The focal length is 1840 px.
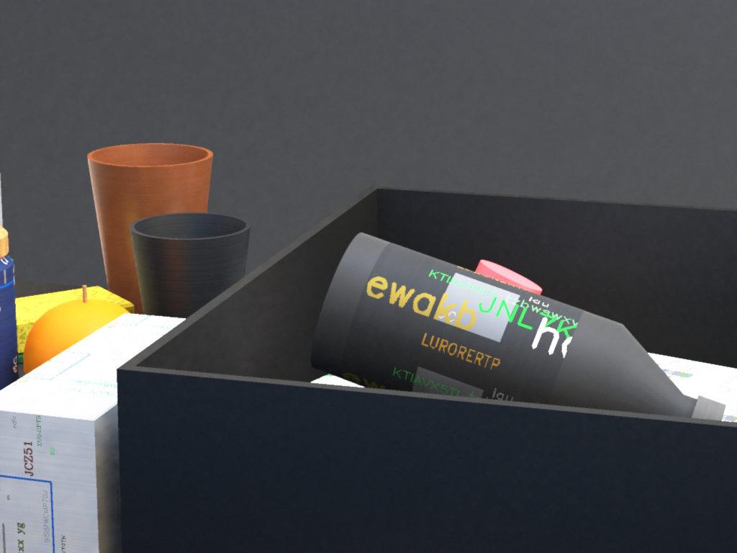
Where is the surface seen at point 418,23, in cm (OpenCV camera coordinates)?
(4.3, -21.9, 159.0)

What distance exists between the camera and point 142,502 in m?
0.799

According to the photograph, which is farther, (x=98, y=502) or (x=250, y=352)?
(x=250, y=352)

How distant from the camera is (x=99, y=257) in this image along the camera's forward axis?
1.721 metres

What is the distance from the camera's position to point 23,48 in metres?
1.689

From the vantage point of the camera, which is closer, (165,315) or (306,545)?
(306,545)

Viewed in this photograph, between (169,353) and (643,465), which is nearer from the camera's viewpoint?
(643,465)

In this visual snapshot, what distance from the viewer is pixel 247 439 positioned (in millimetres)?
777

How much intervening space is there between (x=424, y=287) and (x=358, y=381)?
0.184 feet

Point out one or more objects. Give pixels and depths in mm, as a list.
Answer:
- bottle (481, 339): 820 mm

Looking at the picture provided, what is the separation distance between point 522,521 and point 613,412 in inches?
2.39

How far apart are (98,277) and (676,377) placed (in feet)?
2.840

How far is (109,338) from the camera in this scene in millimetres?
922

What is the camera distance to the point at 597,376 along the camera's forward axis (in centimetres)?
81.2

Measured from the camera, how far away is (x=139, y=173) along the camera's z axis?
1.264 m

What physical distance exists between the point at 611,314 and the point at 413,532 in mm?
395

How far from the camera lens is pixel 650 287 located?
111.9 centimetres

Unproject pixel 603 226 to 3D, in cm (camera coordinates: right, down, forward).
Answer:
(14.3, -3.0, 111.8)
